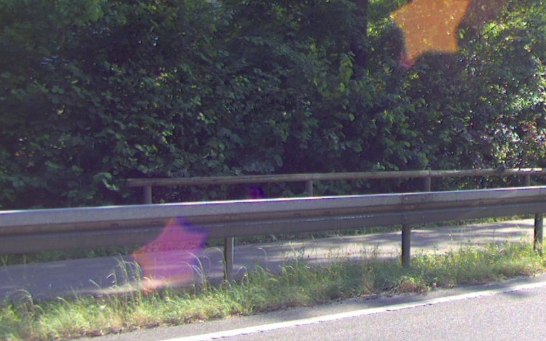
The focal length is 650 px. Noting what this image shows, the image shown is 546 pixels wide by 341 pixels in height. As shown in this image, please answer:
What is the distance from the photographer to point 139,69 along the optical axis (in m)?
8.81

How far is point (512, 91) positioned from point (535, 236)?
304 inches

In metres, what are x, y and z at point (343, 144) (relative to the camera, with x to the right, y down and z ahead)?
(1.10, -0.39, 9.94)

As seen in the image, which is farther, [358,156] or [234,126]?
[358,156]

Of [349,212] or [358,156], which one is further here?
[358,156]

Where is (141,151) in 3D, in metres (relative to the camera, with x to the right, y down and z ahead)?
(-1.69, -0.25, 8.61)

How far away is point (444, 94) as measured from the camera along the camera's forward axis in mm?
11758

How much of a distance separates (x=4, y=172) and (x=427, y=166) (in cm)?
603

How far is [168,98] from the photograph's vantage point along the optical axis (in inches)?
347

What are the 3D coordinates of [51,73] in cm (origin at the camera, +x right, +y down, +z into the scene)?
(-282, -121, 855)

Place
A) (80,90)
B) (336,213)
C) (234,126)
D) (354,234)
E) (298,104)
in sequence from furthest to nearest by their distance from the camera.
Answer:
(298,104) → (234,126) → (354,234) → (80,90) → (336,213)

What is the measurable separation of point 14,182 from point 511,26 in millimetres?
10093

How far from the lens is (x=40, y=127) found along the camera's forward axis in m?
8.41

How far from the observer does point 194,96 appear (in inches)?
364

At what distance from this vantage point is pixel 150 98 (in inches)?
355

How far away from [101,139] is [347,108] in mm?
4062

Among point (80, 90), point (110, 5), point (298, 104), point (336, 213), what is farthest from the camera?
point (298, 104)

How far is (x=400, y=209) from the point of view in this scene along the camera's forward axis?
6.65 meters

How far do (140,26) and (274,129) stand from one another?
246 cm

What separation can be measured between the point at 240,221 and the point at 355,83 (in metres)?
6.57

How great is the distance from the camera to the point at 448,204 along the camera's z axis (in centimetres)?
695

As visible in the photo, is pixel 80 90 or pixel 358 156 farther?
pixel 358 156

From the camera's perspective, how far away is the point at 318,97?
12.0 m
